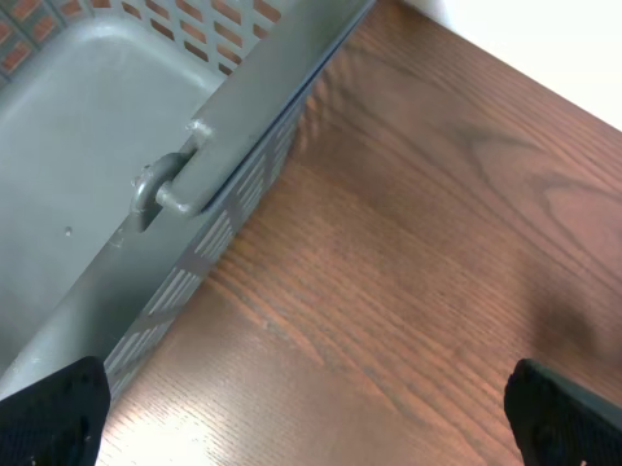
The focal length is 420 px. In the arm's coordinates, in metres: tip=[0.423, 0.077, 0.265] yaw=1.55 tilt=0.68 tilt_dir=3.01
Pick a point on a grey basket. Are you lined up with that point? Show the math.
Grey basket: at (86, 155)
Where the gripper would land if lowered vertically: (274, 343)
Error right in the picture ~ -0.173 m
Error up in the picture ~ 0.162 m
Picture right, in the arm's axes = (cos(yaw), sin(yaw)) = (cos(1.55), sin(1.55)) = (0.021, 1.000)
Picture up, in the arm's axes = (-sin(yaw), cos(yaw)) = (-1.000, 0.021)
Move = error right * picture right + error up * picture up = -0.173 * (0.021, 1.000) + 0.162 * (-1.000, 0.021) = (-0.166, -0.170) m
Target = tip + move = (0.423, 0.077) + (-0.166, -0.170) = (0.257, -0.093) m
Length of the move = sqrt((-0.166)**2 + (-0.170)**2) = 0.238 m
Lined up (within 0.02 m)? 0.238 >= 0.02, so no
